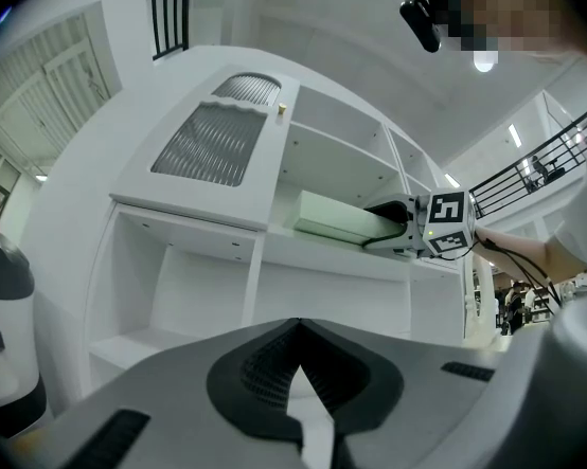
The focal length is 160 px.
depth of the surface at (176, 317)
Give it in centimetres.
35.2 centimetres
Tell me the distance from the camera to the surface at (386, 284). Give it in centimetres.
57.9 centimetres
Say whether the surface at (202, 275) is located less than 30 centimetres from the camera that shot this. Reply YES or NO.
NO
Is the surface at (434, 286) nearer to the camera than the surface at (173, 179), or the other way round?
the surface at (173, 179)
